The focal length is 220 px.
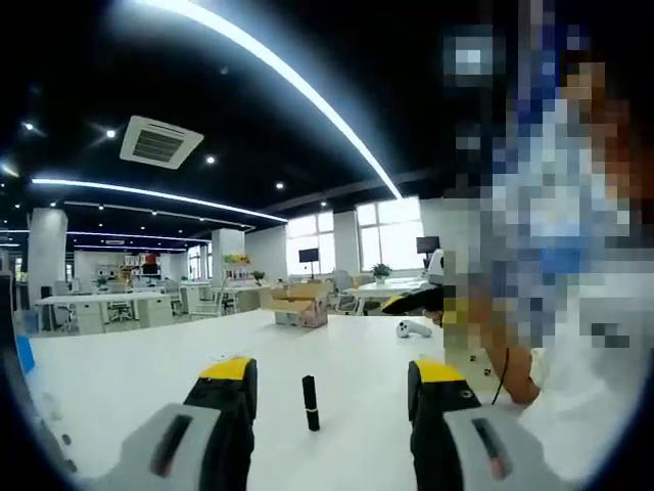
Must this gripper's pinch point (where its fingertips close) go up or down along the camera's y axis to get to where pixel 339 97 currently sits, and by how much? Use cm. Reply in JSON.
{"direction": "up", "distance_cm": 194.0}

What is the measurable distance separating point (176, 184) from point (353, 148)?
11.160 ft

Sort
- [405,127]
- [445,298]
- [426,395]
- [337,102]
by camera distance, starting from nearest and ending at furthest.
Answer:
[426,395] < [445,298] < [337,102] < [405,127]

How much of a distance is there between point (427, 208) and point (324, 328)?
14.749 feet

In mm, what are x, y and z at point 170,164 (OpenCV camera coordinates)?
(-2133, -1240, 2046)

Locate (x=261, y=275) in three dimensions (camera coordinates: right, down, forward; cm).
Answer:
(-158.1, 38.7, 462.8)

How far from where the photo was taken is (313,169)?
376.3cm

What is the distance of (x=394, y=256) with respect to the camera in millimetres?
4795

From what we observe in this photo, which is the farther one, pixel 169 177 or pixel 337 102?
pixel 169 177

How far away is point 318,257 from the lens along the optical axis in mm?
5236

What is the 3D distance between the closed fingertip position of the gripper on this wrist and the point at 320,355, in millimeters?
537

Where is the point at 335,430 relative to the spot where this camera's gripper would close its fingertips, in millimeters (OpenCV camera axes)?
(8, 221, 138)

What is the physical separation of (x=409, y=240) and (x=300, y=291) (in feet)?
13.488

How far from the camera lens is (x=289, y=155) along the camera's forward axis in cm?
323.5

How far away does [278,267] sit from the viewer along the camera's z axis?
6.128 meters

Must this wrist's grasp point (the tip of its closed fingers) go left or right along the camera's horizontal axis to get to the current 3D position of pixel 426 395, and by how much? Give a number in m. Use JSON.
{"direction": "right", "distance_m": 0.041}

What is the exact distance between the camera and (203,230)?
19.373ft

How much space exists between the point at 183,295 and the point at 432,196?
666.7cm

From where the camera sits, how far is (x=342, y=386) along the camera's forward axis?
1.356 feet

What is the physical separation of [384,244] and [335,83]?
12.189 ft

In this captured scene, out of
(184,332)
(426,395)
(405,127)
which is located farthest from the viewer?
(405,127)

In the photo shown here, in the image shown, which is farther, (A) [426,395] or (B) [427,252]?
(B) [427,252]

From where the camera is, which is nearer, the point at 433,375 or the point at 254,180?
the point at 433,375

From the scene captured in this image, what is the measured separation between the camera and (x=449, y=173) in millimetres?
3765

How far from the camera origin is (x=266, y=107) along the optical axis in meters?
2.048

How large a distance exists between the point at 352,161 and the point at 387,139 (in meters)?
0.854

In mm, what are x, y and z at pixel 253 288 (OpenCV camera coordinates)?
(-1515, 594, 3974)
